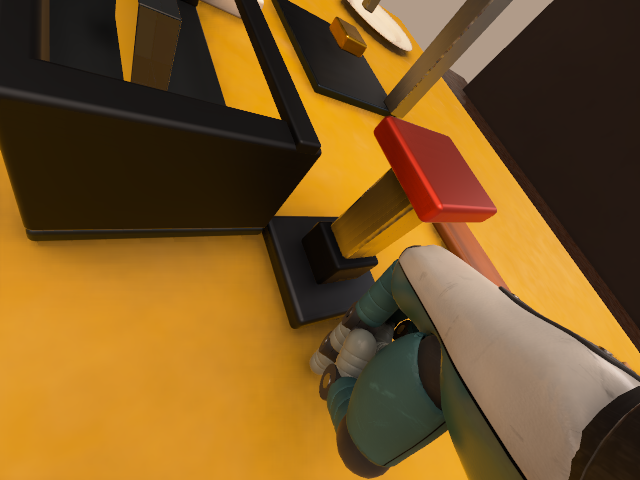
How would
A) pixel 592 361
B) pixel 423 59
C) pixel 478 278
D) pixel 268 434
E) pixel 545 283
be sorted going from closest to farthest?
pixel 592 361
pixel 478 278
pixel 268 434
pixel 423 59
pixel 545 283

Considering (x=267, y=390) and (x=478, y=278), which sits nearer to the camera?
(x=478, y=278)

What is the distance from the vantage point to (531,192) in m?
3.990

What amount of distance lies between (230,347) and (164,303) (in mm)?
42

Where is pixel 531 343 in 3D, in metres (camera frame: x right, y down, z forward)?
(0.049, 0.024, 0.069)

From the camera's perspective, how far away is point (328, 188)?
0.937 ft

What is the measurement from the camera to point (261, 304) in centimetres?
18.7

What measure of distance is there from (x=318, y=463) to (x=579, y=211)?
198.28 inches

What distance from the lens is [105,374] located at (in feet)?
0.427

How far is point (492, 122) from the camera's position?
4.632m

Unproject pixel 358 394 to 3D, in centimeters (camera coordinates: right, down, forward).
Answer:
(1.3, 5.3, 10.2)

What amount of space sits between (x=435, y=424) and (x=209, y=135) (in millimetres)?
127

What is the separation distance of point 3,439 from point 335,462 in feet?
0.473

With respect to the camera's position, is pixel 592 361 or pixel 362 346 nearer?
pixel 592 361

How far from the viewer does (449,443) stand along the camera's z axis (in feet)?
0.695

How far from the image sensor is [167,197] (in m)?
0.142

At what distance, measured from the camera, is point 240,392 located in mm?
155

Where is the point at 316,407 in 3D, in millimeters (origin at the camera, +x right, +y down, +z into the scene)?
(-2, 98, 173)

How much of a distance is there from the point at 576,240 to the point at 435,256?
502.8 cm

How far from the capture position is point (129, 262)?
15.8cm

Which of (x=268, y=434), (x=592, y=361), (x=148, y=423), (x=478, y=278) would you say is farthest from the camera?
(x=268, y=434)

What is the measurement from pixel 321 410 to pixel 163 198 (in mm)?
145

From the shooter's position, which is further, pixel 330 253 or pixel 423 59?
pixel 423 59
